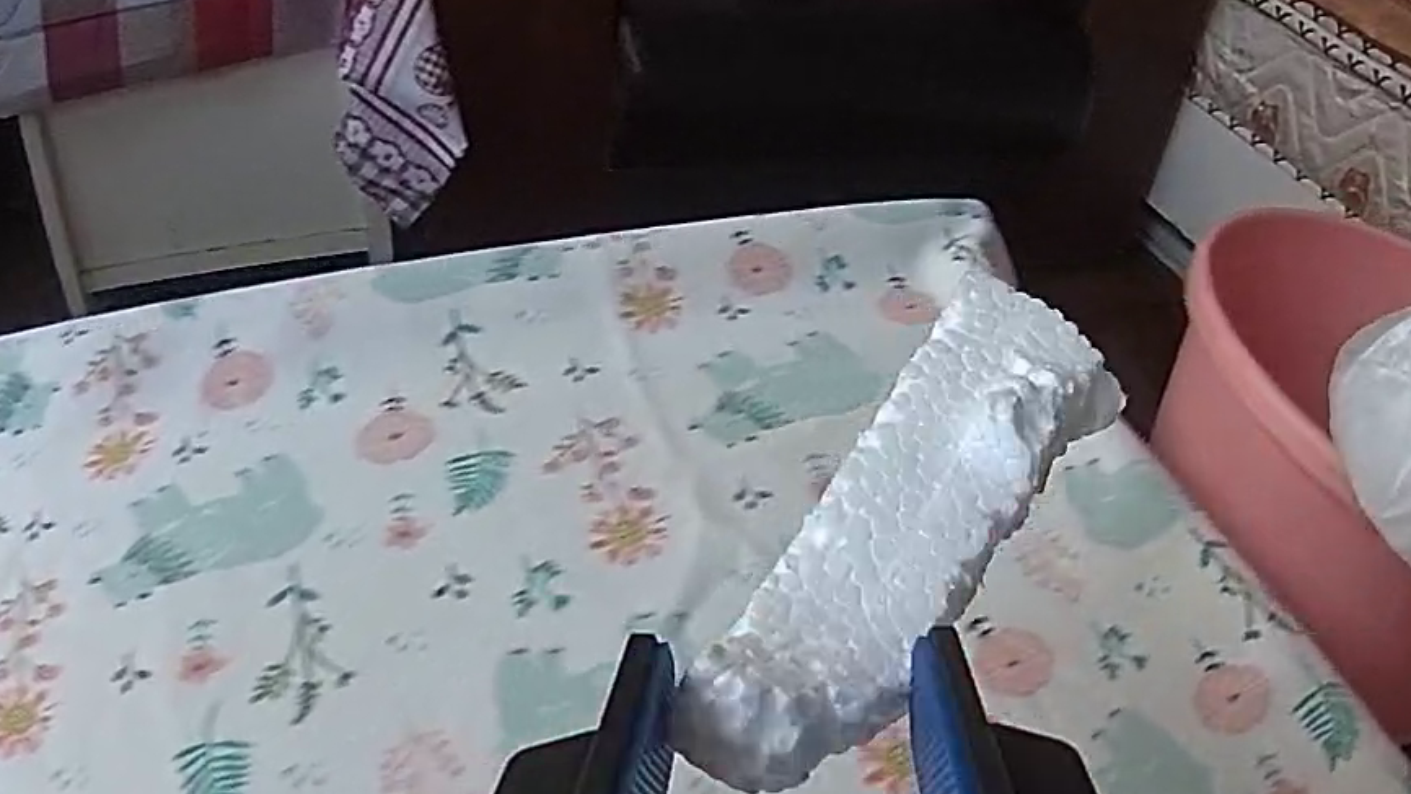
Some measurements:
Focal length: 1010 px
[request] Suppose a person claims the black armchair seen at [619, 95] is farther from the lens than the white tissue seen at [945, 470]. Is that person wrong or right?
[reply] right
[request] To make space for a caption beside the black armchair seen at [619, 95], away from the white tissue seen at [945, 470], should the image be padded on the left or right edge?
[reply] left
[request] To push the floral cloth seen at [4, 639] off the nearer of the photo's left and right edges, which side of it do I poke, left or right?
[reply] right
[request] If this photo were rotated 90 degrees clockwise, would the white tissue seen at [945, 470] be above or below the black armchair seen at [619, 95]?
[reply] below
